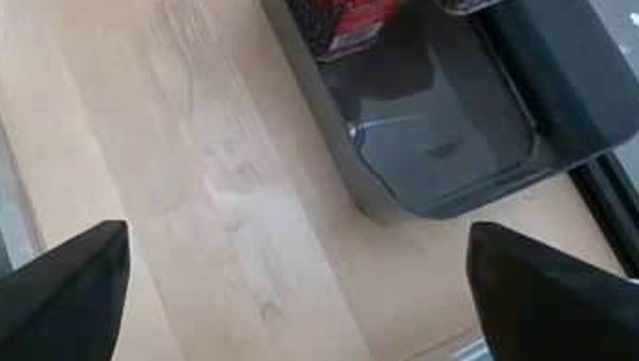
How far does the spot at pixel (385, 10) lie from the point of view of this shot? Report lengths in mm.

Roughly 316 millimetres.

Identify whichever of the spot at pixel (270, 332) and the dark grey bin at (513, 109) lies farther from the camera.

That's the dark grey bin at (513, 109).

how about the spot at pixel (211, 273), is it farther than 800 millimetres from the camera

no

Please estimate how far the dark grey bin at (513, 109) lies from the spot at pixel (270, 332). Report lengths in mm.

That's roughly 201 millimetres.

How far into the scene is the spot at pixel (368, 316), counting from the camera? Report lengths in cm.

Maybe 34.1 centimetres.

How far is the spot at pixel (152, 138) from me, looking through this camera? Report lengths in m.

0.338 metres from the camera.

